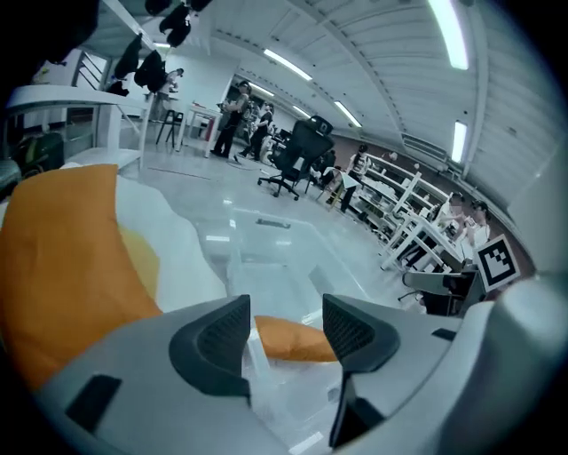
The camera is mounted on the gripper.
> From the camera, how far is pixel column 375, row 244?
roughly 2.16 m
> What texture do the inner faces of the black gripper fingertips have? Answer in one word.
Ridged
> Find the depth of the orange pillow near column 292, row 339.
roughly 0.32 m
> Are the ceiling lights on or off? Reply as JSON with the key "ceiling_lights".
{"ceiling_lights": "on"}
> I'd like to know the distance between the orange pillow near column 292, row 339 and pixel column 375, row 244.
roughly 2.45 m
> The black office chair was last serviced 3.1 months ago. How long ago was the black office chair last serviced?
The black office chair was last serviced 3.1 months ago.
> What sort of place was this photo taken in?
A large indoor workshop or lab
